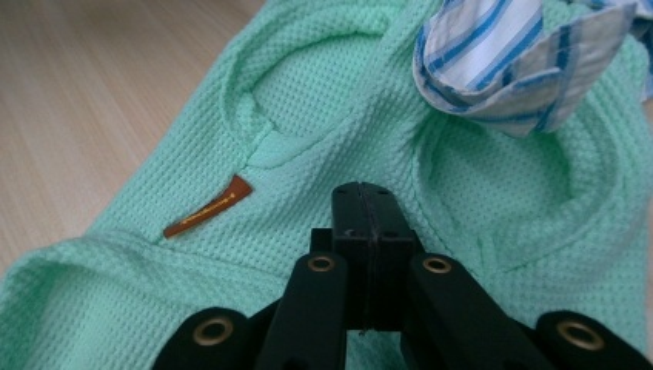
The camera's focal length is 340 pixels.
Report the depth value at the orange label @ x=208, y=208. Measure in centimetres. Leave out the unit. 12.4
Is the camera more than 30 cm away from point x=277, y=147? (yes/no) No.
Quick one: point x=88, y=17 or point x=122, y=242, which is farther out from the camera? point x=88, y=17
How much distance separates the camera from point x=91, y=299, in centimetres? Leave out the unit. 11.6
Say the depth of point x=82, y=327. Measure in centimetres. Leave out the unit. 11.3
Report the depth value at point x=282, y=47. Measure in centimetres. Leave out the unit. 14.7
What is the depth value of point x=344, y=184, in centimetres? Leave out the unit. 10.1
